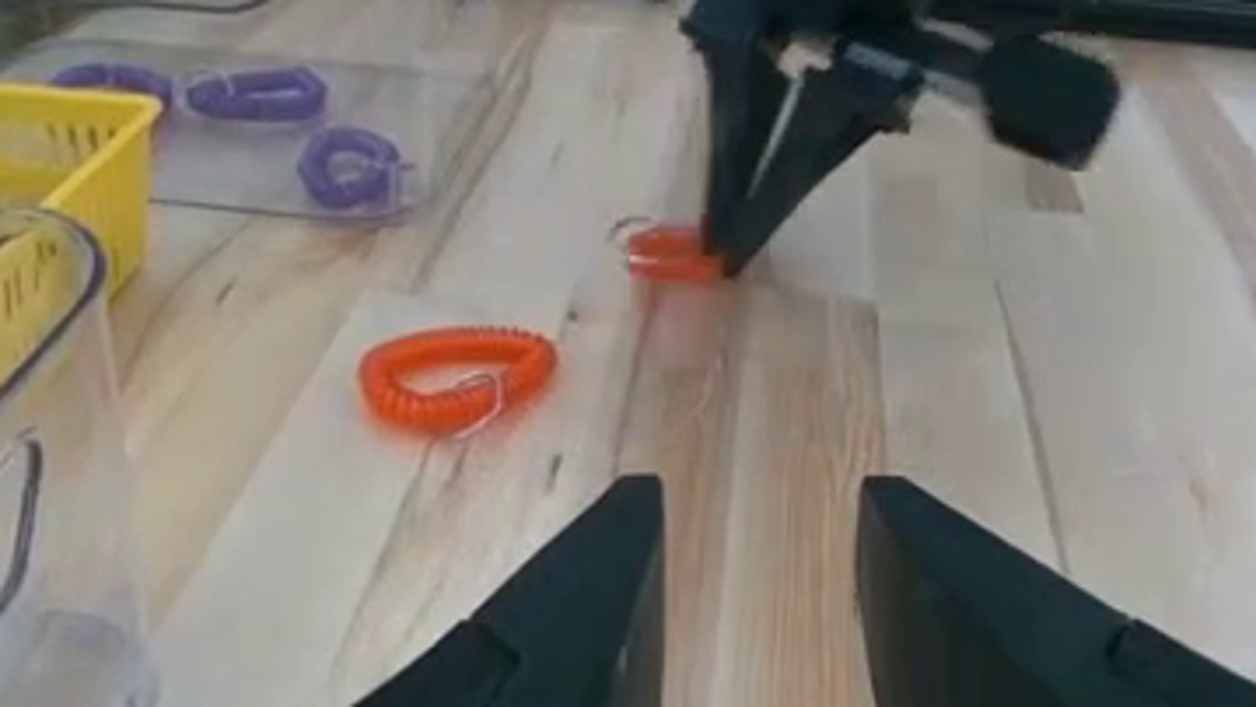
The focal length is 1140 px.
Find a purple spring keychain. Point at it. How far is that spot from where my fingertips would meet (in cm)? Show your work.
Where the fingertips would meet: at (770, 534), depth ≈ 11.0 cm
Purple spring keychain: at (351, 162), depth ≈ 43.8 cm
Forward = object depth − fingertip depth = 43.8 − 11.0 = 32.8 cm
Right of the fingertips ≈ -13.1 cm
Down from the fingertips ≈ -8.6 cm
Distance = √(forward² + right² + down²) = √(32.8² + (-13.1)² + (-8.6)²) = 36.4 cm
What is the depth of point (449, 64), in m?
0.440
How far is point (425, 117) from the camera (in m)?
0.443
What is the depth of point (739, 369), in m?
0.361
